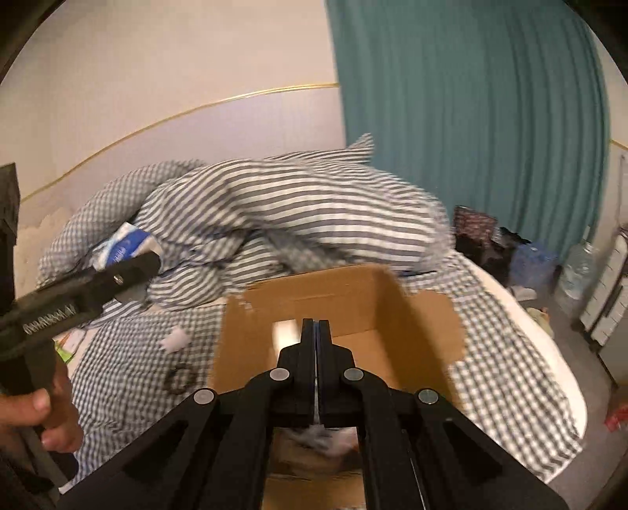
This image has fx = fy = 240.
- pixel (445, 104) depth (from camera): 1215 millimeters
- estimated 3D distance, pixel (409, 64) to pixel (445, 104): 383 millimeters
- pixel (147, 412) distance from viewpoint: 314 millimeters
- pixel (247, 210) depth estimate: 432 millimeters
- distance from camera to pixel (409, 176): 1479 millimeters
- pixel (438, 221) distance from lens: 419 millimeters
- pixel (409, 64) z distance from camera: 1045 millimeters
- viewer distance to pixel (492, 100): 1157 millimeters
